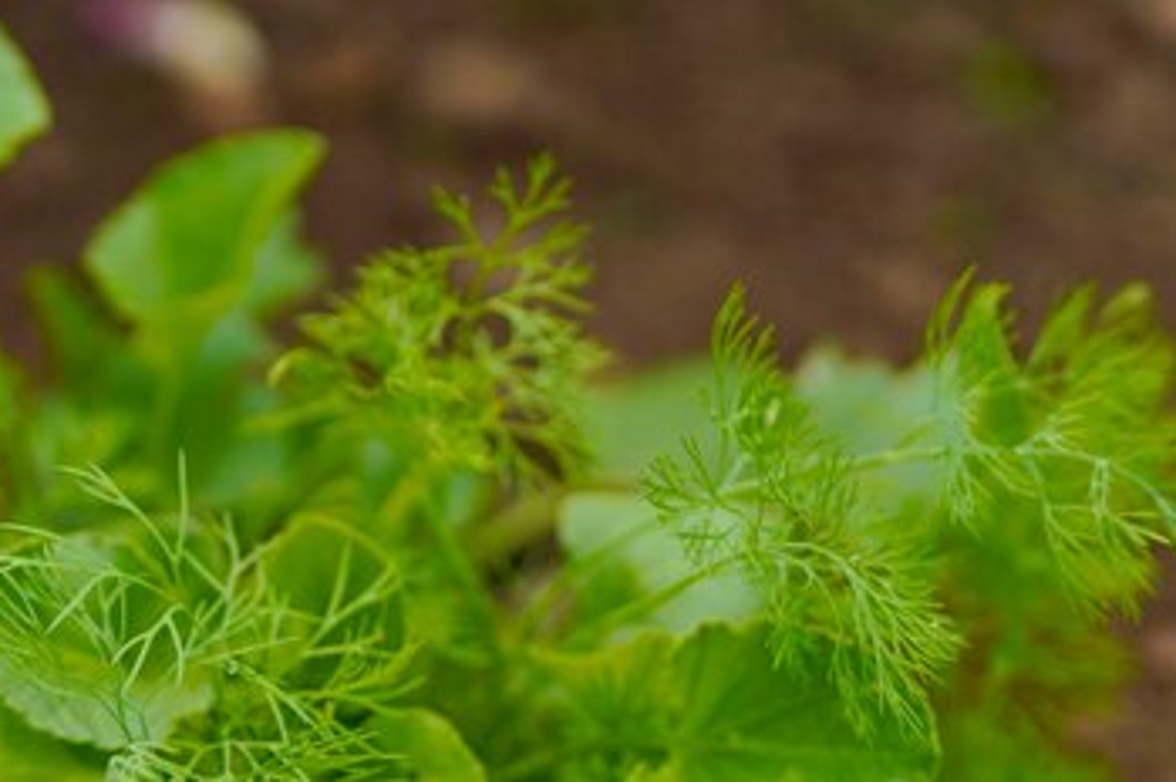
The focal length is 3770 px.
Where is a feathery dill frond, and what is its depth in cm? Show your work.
Pixel: (807, 534)
Opposite edges: (712, 332), (928, 723)
Apparent span = √((928 − 712)² + (723 − 332)²) = 447 px
Real span ≈ 6.4 cm
Depth = focal length × real span / apparent span = 3770 × 6.4 / 447 = 54.0 cm
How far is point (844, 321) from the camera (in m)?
0.752
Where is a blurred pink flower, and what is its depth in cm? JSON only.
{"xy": [183, 45], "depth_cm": 78.1}
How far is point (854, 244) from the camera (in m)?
0.768
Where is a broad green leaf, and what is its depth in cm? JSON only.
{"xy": [773, 763], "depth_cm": 54.9}
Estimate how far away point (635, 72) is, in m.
0.798
